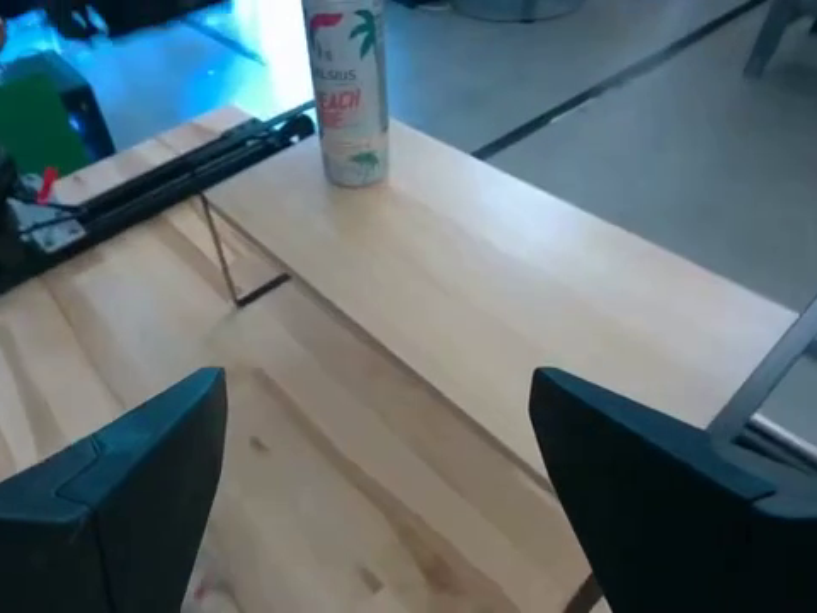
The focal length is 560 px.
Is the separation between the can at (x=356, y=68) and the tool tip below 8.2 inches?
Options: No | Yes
No
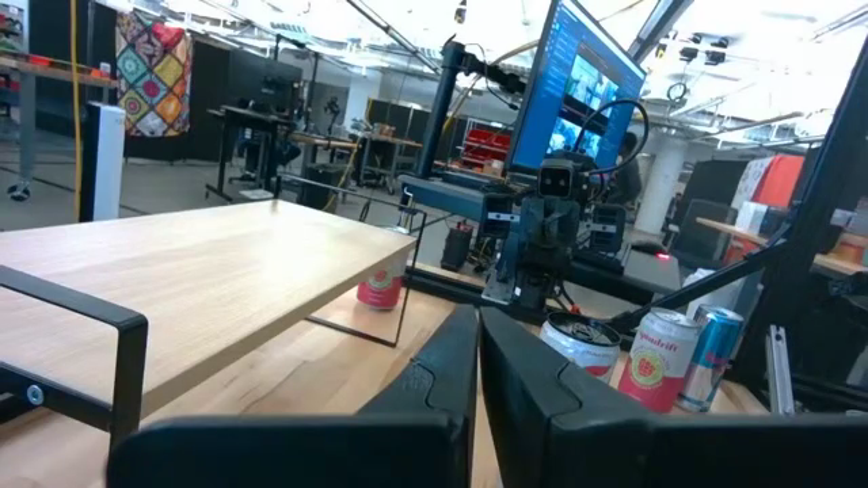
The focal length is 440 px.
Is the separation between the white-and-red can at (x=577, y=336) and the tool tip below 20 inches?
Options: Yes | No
Yes
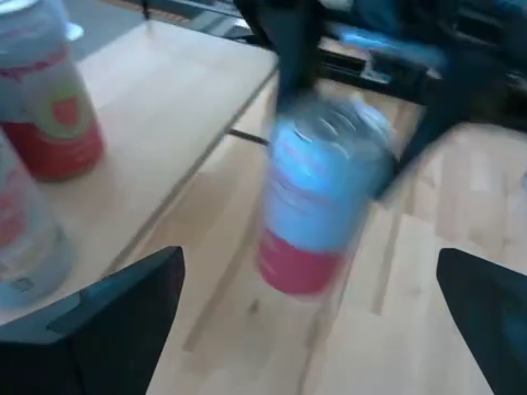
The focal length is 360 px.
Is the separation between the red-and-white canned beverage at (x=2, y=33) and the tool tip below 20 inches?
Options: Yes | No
Yes
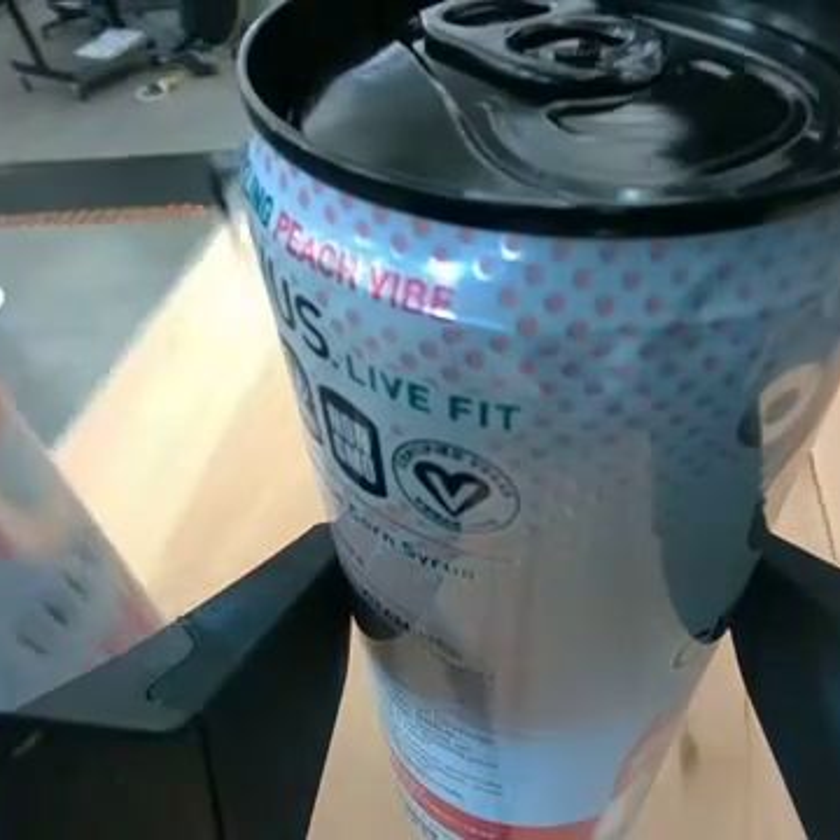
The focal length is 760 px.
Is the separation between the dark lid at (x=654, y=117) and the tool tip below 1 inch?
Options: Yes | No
No
